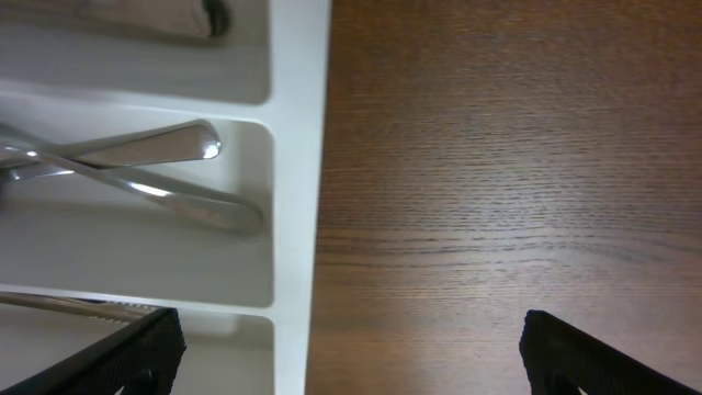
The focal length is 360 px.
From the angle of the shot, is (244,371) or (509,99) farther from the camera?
(244,371)

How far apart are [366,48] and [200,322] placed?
21.3 cm

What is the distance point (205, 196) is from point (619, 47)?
0.215 meters

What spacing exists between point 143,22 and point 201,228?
0.108 m

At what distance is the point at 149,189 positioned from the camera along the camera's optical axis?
195mm

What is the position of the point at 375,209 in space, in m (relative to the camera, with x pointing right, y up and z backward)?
(0.016, -0.007, -0.204)

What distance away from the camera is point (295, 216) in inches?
6.06

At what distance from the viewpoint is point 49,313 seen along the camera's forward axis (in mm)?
256

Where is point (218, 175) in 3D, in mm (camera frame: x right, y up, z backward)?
(-70, 11, -192)

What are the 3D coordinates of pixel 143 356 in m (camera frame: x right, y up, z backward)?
(-0.045, -0.036, -0.078)

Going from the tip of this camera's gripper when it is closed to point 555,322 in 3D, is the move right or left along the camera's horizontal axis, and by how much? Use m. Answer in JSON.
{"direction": "right", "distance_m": 0.049}

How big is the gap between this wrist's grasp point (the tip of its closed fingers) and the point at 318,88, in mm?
80

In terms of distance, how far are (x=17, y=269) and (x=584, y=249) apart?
1.037 feet

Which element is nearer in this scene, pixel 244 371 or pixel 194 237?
pixel 194 237

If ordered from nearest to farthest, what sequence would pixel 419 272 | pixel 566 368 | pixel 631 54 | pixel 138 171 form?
pixel 566 368, pixel 631 54, pixel 138 171, pixel 419 272

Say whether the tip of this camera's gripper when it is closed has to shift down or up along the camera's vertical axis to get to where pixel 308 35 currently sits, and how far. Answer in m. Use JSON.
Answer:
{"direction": "up", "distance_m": 0.089}

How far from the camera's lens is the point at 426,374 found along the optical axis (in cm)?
28.1

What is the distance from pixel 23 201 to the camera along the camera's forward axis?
19.9cm

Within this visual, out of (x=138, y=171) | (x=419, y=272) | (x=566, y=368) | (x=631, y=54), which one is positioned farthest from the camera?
(x=419, y=272)

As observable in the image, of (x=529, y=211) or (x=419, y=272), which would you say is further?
(x=419, y=272)

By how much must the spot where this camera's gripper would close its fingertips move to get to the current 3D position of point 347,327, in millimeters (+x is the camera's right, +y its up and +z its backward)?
(0, -60, -162)

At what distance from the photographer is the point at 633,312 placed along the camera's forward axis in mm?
240

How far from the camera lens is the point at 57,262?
18.7 cm

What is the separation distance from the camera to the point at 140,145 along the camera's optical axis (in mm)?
182

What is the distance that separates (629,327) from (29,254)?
0.378m

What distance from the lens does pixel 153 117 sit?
17.7 cm
